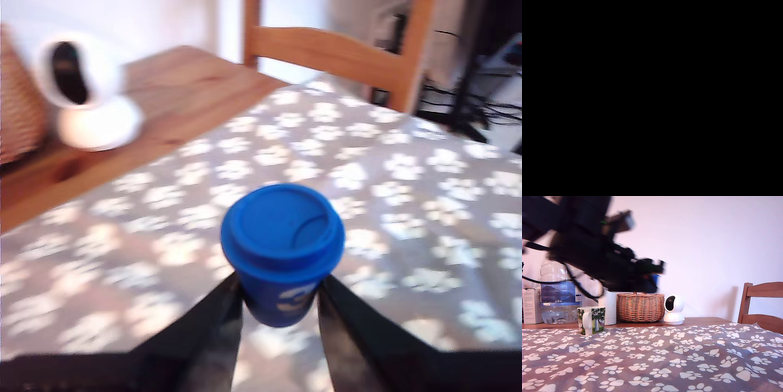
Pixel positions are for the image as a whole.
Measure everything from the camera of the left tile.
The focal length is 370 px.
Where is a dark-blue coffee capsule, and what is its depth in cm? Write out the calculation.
Location: (281, 249)
Edge pixels: (237, 273), (343, 226)
Span in pixels = sqrt((343 - 237)^2 + (273 - 226)^2) = 116 px
Real span: about 3.2 cm
Distance from the camera = focal length * real span / span in pixels = 370 * 3.2 / 116 = 10.2 cm
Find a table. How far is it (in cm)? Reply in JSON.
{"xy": [409, 180], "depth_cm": 35.7}
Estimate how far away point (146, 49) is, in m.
0.81
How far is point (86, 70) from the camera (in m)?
0.38
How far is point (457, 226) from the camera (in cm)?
31.0
